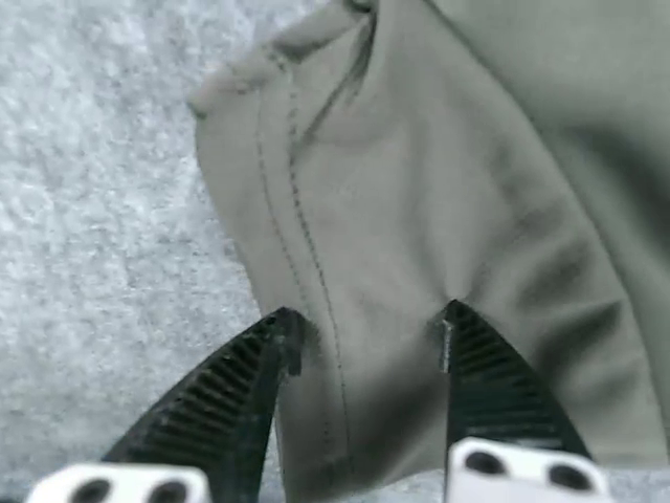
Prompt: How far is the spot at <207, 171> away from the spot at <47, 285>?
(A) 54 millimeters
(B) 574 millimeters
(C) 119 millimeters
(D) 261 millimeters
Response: (A) 54 millimeters

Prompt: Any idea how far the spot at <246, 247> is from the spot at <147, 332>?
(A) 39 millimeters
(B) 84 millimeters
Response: (A) 39 millimeters

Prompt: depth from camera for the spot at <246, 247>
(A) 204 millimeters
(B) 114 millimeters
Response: (B) 114 millimeters

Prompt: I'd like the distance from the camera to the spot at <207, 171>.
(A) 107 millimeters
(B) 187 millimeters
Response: (A) 107 millimeters

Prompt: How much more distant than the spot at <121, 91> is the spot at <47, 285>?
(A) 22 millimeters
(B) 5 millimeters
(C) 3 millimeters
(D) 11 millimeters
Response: (A) 22 millimeters

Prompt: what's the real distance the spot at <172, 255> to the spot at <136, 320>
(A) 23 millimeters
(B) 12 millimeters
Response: (A) 23 millimeters

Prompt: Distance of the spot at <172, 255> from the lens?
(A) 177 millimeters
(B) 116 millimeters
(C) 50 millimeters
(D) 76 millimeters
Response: (B) 116 millimeters

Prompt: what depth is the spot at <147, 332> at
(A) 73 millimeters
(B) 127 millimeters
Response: (B) 127 millimeters

